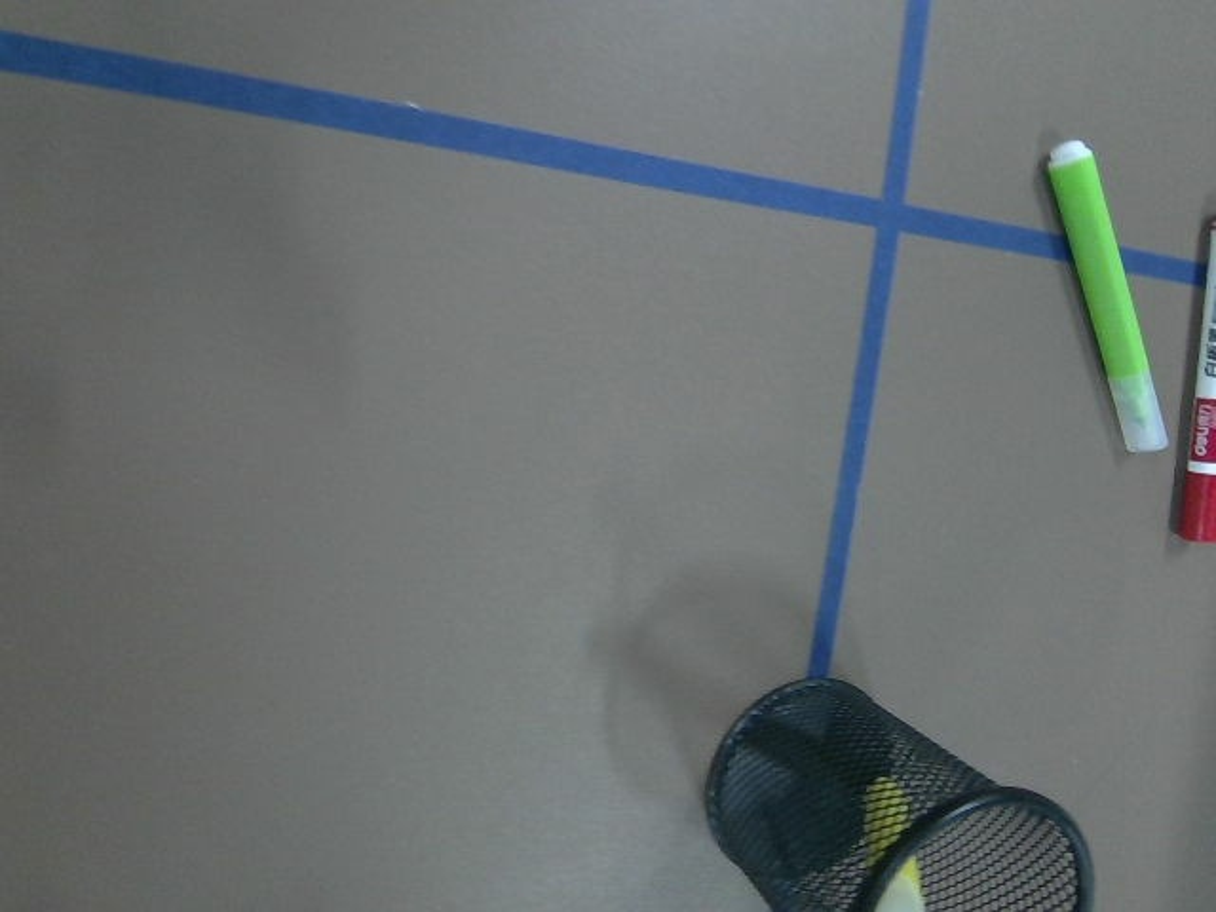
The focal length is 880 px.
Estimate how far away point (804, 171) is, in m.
0.308
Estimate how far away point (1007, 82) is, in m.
0.331
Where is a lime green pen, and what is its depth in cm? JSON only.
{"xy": [1070, 166], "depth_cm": 33.3}
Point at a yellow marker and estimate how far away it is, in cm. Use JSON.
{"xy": [888, 808], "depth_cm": 27.2}
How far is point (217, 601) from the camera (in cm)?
26.4
